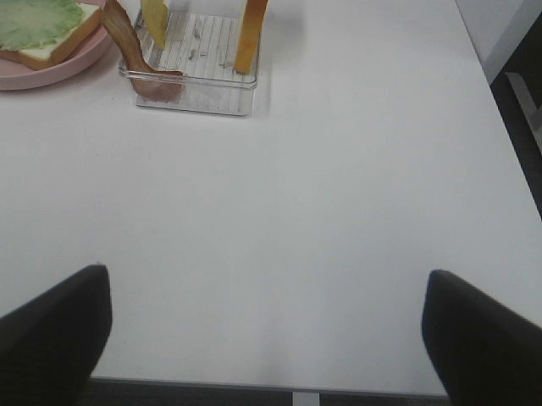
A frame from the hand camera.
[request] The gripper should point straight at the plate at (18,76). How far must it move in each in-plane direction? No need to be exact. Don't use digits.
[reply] Twenty-four centimetres to the left, three centimetres up.
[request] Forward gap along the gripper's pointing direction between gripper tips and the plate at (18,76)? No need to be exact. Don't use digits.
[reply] Thirty-two centimetres.
